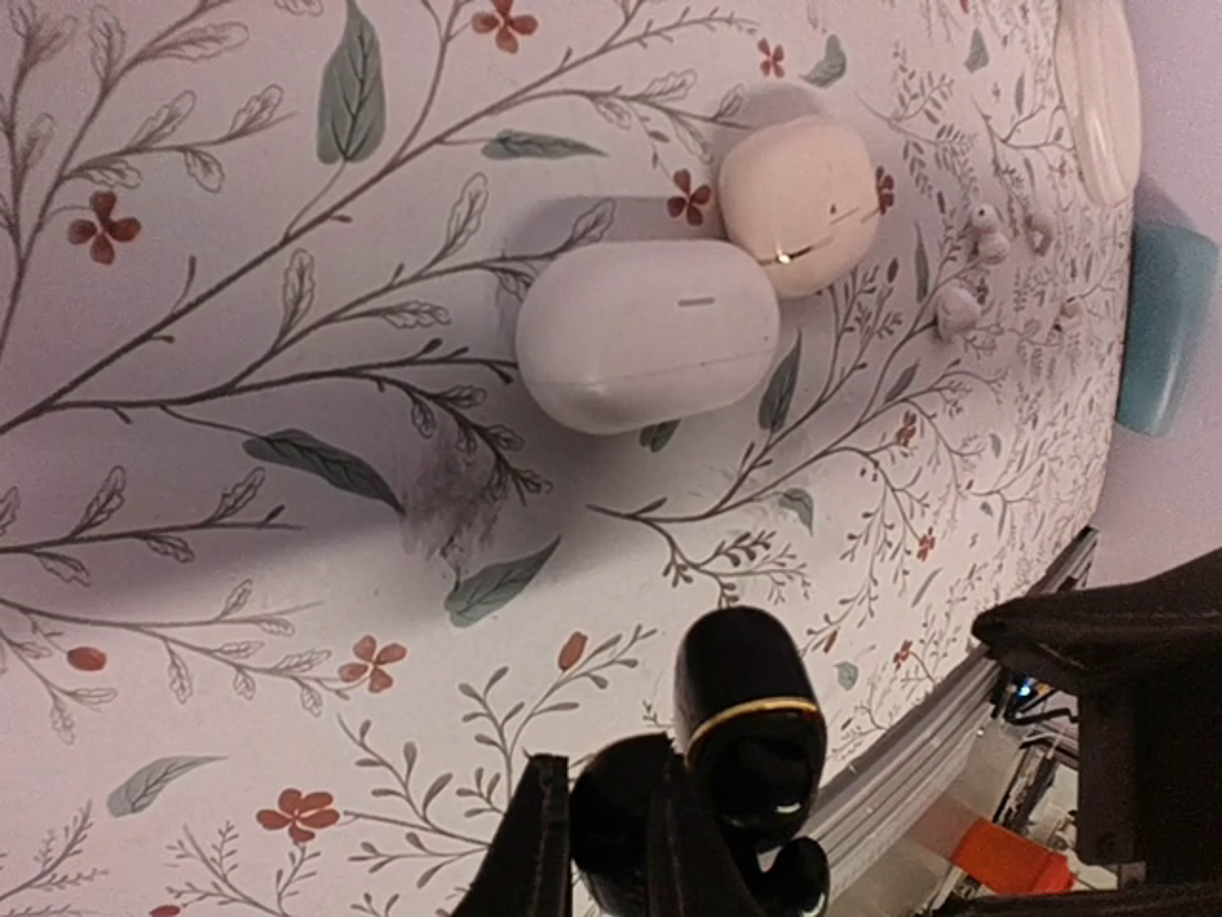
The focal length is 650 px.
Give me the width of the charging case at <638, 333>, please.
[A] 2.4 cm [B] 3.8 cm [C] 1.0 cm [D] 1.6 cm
[B]
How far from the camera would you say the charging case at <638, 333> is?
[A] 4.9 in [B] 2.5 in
[A]
